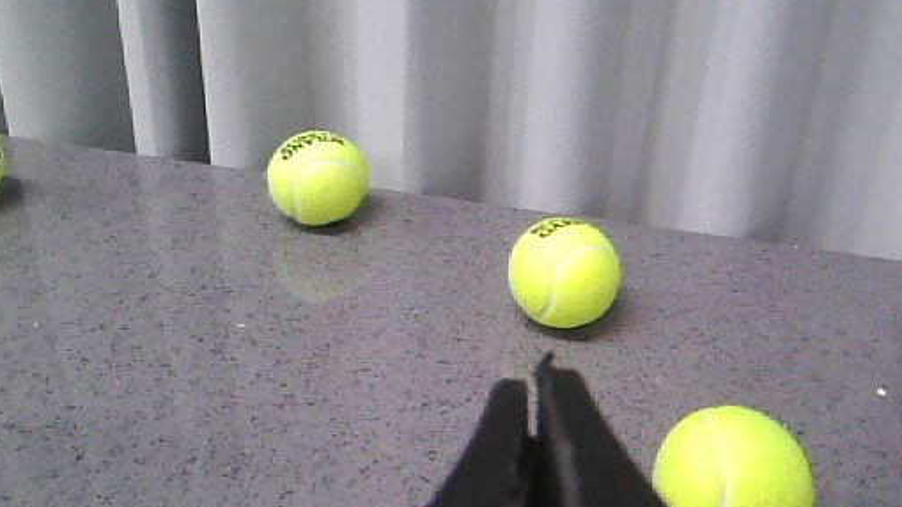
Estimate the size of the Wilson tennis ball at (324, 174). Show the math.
True size ≈ 6.7 cm
Edge pixels: (270, 193), (364, 161)
Size in the image = √((364 - 270)² + (193 - 161)²) = 99 px
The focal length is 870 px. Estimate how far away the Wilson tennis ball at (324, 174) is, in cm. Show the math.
Depth = focal length · true size / size in the image = 870 · 6.7 / 99 = 58.9 cm
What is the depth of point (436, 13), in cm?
62.9
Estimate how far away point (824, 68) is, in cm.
64.3
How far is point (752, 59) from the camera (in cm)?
61.4
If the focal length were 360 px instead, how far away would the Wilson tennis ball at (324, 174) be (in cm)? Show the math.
Depth = focal length · true size / size in the image = 360 · 6.7 / 99 = 24.4 cm
